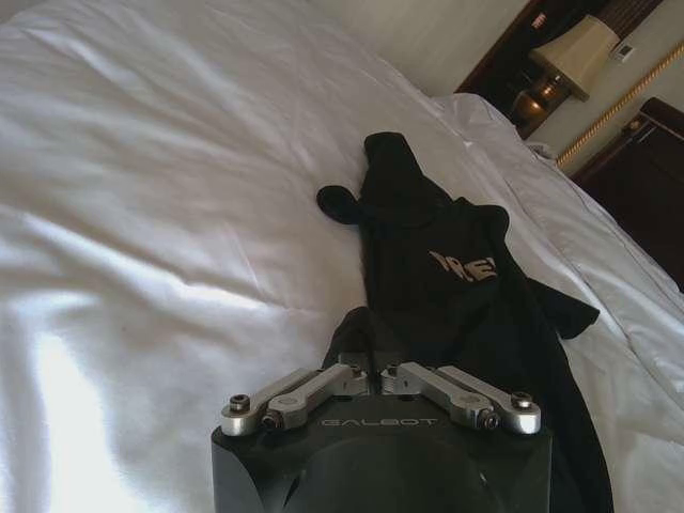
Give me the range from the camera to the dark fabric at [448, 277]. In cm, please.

It's 57.0 cm away.

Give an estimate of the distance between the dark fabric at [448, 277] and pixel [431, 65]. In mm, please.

It comes to 3417 mm.

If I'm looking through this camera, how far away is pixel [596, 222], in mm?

Pixel [596, 222] sits about 1090 mm away.

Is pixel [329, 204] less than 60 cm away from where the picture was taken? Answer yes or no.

yes

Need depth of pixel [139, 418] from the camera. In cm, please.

21.1 cm, roughly.

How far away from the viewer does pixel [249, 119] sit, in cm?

Somewhere near 49.8 cm.

